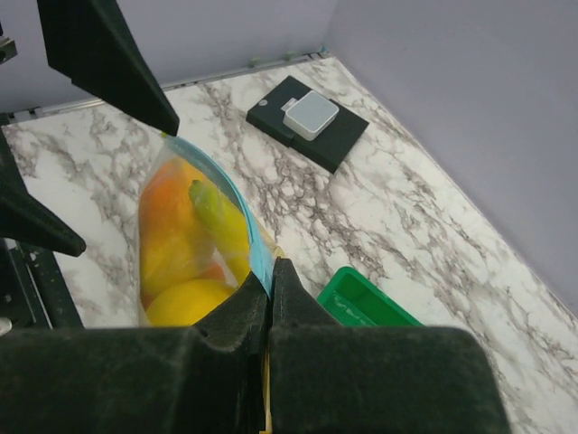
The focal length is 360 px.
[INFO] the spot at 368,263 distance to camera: 0.590 meters
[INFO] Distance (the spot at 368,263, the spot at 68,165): 0.500 meters
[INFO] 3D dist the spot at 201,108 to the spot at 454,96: 0.493 meters
